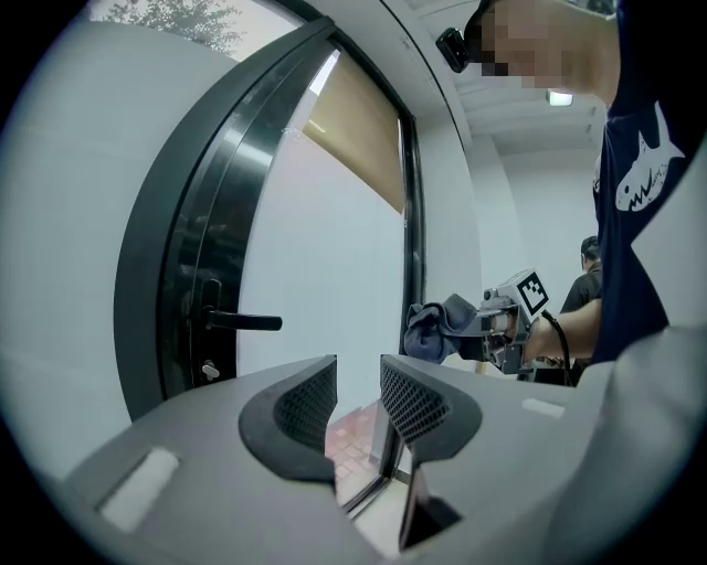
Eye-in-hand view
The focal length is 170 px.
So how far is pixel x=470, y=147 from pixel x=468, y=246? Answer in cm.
119.8 cm
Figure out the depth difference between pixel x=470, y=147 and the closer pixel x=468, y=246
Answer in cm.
36.3 cm
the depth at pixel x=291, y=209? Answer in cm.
34.6 cm
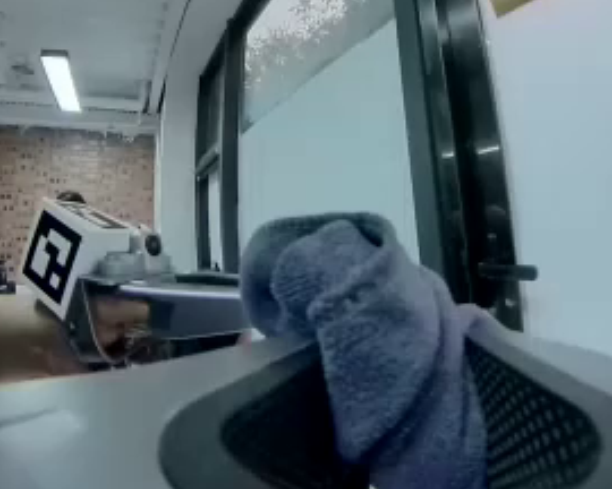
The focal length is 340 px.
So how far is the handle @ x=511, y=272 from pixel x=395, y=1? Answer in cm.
63.0 cm
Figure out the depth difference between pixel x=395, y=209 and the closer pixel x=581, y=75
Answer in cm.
47.1 cm
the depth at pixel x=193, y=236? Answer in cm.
300.6 cm
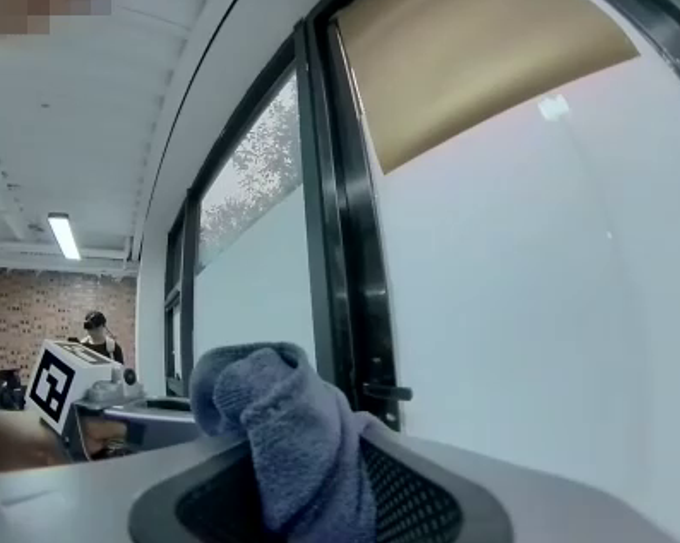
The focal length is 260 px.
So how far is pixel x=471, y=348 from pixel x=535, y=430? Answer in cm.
17.1 cm
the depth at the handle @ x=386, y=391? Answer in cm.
44.3 cm
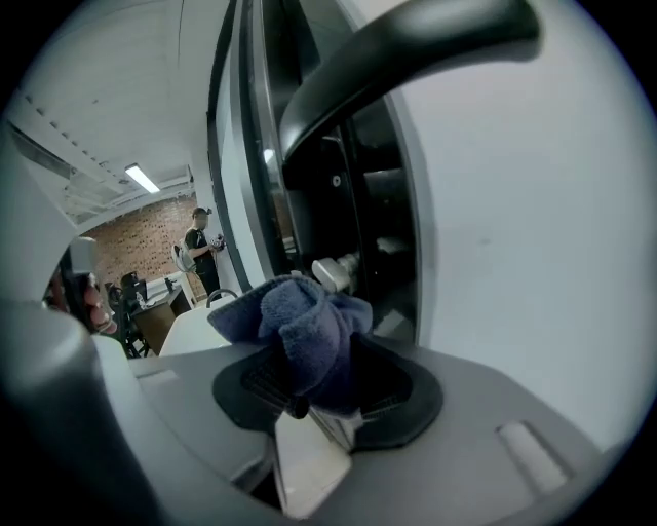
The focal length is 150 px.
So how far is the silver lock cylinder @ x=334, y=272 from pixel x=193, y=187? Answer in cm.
424.3 cm
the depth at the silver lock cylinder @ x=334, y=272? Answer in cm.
10.9 cm
